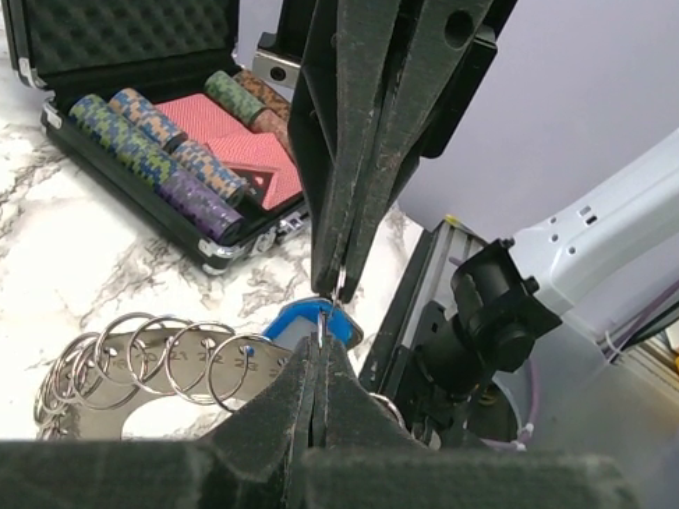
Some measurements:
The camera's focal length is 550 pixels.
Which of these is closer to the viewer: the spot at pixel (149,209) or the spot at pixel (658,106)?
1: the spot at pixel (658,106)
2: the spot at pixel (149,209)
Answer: 2
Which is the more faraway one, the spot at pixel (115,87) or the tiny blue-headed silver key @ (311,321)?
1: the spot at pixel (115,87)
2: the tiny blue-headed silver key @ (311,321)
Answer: 1
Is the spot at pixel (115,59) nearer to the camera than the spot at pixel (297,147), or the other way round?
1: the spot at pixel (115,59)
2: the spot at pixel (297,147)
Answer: 2
